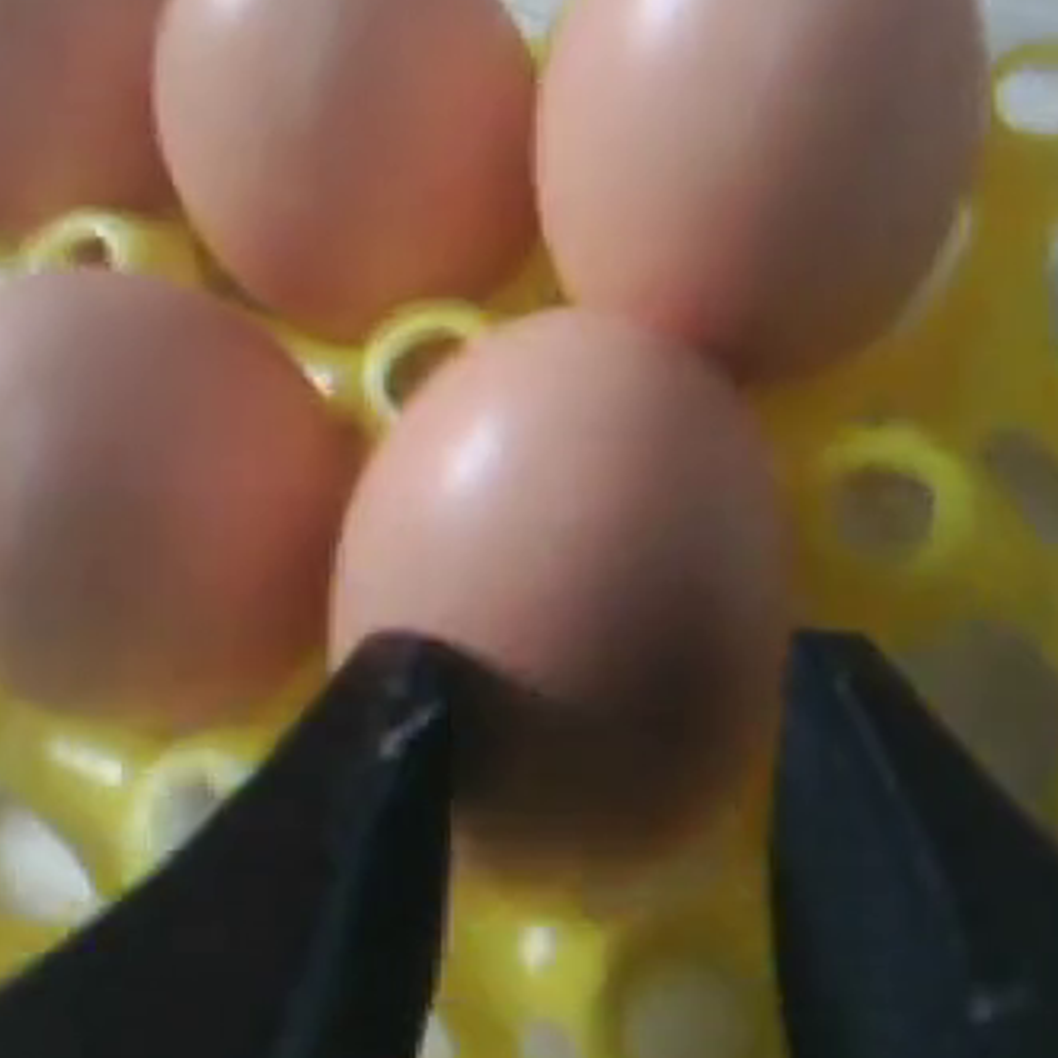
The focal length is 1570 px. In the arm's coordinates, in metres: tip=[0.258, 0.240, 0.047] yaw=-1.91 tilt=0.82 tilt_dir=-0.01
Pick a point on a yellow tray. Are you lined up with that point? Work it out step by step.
Yellow tray: pixel (573, 1011)
Spot straight below the gripper: (620, 741)
Error right in the picture: about -0.010 m
Error up in the picture: about -0.019 m
Picture right, in the arm's axes = (cos(yaw), sin(yaw)) = (cos(-1.91), sin(-1.91)) = (-0.333, -0.943)
Picture up, in the arm's axes = (-sin(yaw), cos(yaw)) = (0.943, -0.333)
Move = error right * picture right + error up * picture up = -0.010 * (-0.333, -0.943) + (-0.019) * (0.943, -0.333) = (-0.015, 0.016) m
Goal = tip + move = (0.258, 0.240) + (-0.015, 0.016) = (0.243, 0.256) m
Length of the move = sqrt((-0.015)^2 + 0.016^2) = 0.022 m
Lined up (within 0.02 m)? 0.022 >= 0.02, so no
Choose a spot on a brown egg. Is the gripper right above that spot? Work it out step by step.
Brown egg: pixel (346, 71)
Spot straight below the gripper: (620, 741)
Error right in the picture: about -0.030 m
Error up in the picture: about 0.067 m
Picture right, in the arm's axes = (cos(yaw), sin(yaw)) = (cos(-1.91), sin(-1.91)) = (-0.333, -0.943)
Picture up, in the arm's axes = (-sin(yaw), cos(yaw)) = (0.943, -0.333)
Move = error right * picture right + error up * picture up = -0.030 * (-0.333, -0.943) + 0.067 * (0.943, -0.333) = (0.073, 0.006) m
Goal = tip + move = (0.258, 0.240) + (0.073, 0.006) = (0.331, 0.246) m
Length of the move = sqrt(0.073^2 + 0.006^2) = 0.073 m
Lined up (within 0.02 m)? 0.073 >= 0.02, so no
